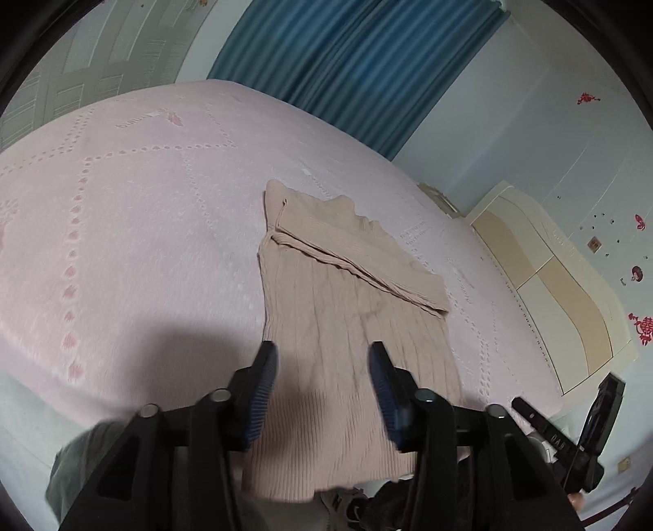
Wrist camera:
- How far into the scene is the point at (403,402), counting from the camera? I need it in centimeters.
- 7.4 cm
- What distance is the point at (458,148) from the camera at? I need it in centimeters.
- 199.8 cm
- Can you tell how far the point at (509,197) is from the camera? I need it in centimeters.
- 151.3 cm
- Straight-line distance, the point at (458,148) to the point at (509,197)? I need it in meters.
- 0.845 m
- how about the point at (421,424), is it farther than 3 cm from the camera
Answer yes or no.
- Yes
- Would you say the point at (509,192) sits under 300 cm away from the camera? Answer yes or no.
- Yes
